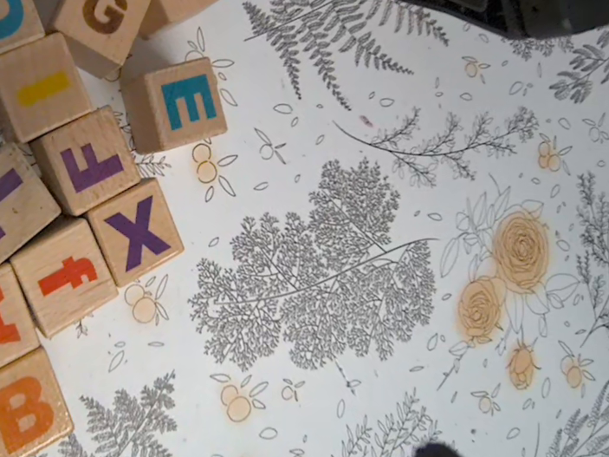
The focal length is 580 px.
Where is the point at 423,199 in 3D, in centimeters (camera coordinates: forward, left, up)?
(33.0, -5.5, 1.6)

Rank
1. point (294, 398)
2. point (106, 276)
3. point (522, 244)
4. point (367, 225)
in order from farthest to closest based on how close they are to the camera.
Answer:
point (522, 244) → point (367, 225) → point (294, 398) → point (106, 276)

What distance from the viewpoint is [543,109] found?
1.242 ft

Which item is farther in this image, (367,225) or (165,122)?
(367,225)

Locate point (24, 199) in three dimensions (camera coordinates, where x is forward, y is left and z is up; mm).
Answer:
(184, 94, 8)

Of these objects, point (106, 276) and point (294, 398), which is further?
point (294, 398)

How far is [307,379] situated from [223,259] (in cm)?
6.6

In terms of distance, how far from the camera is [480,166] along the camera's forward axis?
0.352m

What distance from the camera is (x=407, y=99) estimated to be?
32.3 cm

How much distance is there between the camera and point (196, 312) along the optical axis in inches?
10.16

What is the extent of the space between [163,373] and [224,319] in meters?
0.035

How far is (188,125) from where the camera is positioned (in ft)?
0.721

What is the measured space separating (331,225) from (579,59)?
19.5 centimetres

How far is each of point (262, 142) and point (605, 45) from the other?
241 millimetres

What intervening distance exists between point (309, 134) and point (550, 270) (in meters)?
0.165

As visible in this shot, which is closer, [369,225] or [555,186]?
[369,225]

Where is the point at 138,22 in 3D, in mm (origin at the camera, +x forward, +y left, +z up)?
(206, 60, 72)

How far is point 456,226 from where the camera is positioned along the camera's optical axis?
343 millimetres

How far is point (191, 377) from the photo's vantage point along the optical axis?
0.845ft

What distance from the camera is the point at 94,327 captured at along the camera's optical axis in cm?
23.1

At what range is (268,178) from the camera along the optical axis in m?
0.277

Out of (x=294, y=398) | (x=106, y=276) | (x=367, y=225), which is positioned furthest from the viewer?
(x=367, y=225)

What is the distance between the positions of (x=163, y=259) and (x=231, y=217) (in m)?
0.056
